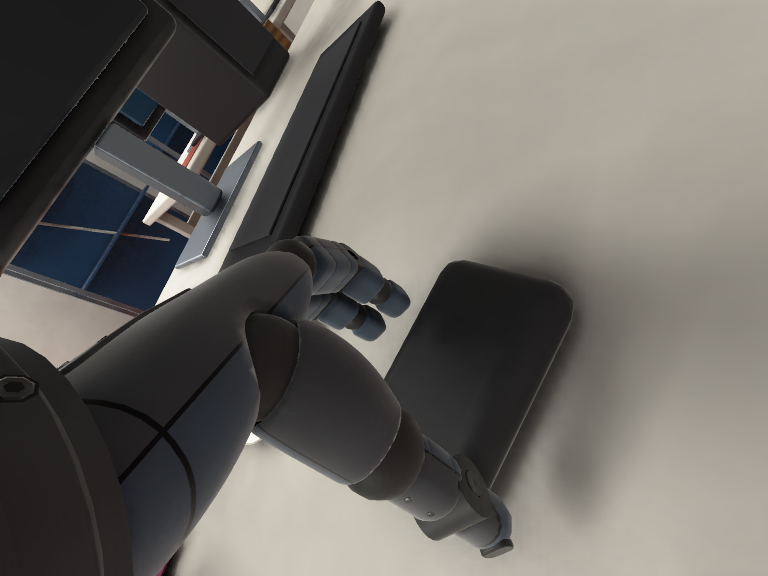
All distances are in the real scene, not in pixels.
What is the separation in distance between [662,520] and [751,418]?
0.132 feet

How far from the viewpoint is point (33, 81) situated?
503 millimetres

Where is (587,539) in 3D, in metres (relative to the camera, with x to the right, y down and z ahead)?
(0.068, 0.084, 0.114)

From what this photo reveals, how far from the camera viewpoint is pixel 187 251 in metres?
0.71

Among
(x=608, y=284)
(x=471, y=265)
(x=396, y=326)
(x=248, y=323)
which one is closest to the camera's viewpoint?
(x=248, y=323)

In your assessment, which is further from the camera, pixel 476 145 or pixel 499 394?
pixel 476 145

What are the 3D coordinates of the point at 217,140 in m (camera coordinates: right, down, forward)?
(-0.545, -0.483, 1.125)

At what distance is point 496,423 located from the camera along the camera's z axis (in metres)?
0.13

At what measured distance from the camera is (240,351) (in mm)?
63

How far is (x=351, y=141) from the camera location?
40.2cm

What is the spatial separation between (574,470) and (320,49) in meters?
0.88

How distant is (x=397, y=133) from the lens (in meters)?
0.33

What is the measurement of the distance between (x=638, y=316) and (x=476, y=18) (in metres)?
0.33

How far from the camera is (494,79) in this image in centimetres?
26.2

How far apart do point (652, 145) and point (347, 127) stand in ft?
1.14

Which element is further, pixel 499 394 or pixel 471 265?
pixel 471 265

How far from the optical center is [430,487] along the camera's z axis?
87 mm

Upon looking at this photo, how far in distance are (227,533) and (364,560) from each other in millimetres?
136

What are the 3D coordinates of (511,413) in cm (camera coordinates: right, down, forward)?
(4.8, 4.7, 13.0)

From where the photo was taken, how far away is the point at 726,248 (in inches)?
4.83

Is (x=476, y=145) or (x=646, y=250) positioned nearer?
(x=646, y=250)

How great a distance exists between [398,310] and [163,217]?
2.46 metres

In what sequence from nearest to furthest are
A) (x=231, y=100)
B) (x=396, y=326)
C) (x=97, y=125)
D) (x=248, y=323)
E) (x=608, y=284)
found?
(x=248, y=323), (x=608, y=284), (x=396, y=326), (x=97, y=125), (x=231, y=100)
